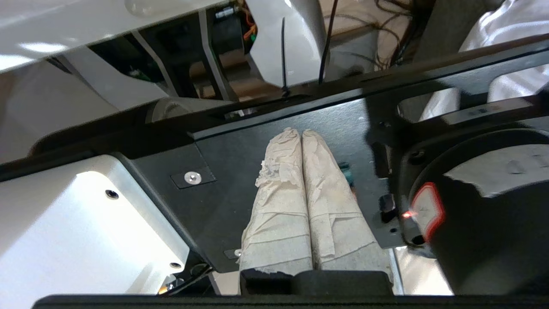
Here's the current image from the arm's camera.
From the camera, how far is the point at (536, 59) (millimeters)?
142 mm
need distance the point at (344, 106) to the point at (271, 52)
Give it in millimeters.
486 mm
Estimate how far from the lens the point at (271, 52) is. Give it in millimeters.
605 mm
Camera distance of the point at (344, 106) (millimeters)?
164 mm
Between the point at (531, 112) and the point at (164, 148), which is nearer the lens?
the point at (531, 112)
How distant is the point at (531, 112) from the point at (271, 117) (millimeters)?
139 mm
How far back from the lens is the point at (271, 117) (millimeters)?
172 mm
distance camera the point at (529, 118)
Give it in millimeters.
141 mm
